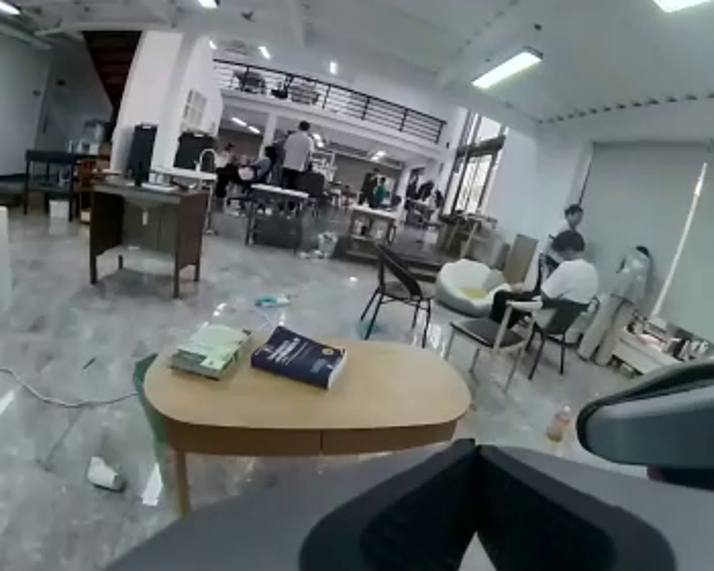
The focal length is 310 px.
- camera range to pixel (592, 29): 1594 mm
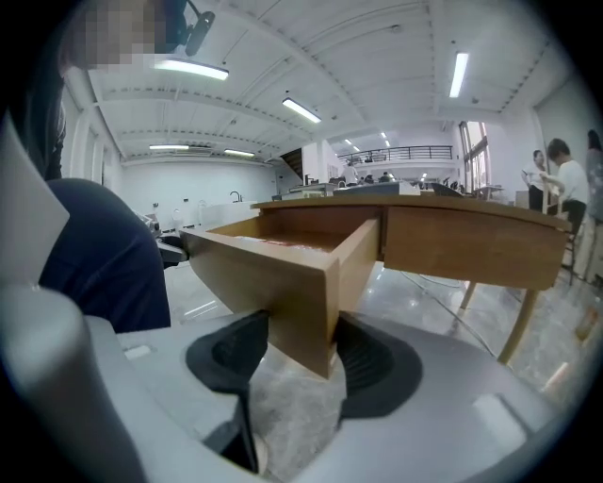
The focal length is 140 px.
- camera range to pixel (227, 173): 5107 mm
